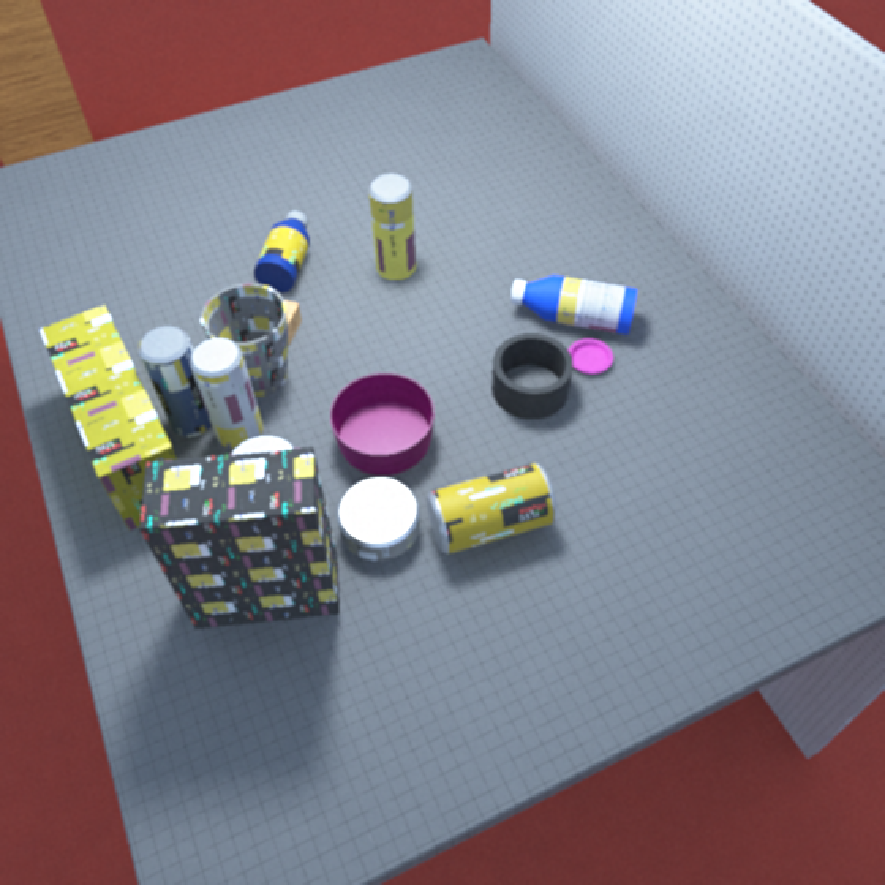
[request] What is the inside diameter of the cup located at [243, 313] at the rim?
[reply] approximately 90 mm
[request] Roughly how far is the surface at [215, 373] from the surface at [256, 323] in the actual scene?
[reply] approximately 167 mm
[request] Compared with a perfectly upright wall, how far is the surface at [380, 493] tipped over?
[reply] approximately 90°
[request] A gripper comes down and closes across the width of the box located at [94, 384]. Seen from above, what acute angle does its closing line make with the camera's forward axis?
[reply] approximately 61°
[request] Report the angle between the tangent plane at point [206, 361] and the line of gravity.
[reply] approximately 89°
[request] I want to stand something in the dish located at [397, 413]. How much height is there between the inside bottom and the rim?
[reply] approximately 45 mm
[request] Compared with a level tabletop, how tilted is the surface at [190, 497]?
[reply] approximately 0°
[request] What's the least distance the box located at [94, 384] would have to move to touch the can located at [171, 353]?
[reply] approximately 10 mm
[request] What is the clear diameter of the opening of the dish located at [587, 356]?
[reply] approximately 45 mm
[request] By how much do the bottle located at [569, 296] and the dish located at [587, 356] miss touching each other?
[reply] approximately 14 mm
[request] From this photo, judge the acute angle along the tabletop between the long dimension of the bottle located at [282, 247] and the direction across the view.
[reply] approximately 80°
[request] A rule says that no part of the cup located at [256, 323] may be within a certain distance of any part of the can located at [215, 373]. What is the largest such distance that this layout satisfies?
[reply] approximately 12 mm
